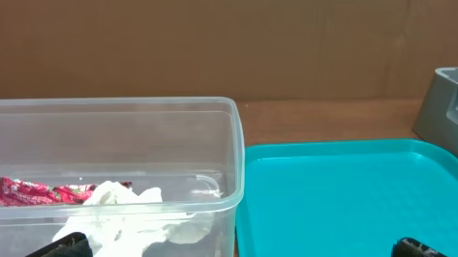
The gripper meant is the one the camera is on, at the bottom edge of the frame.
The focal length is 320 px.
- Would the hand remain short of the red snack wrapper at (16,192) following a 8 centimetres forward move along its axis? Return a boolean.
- true
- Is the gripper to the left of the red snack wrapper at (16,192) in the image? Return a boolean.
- false
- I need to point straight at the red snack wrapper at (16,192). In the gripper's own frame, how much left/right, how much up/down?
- 22.3 centimetres to the left and 11.1 centimetres down
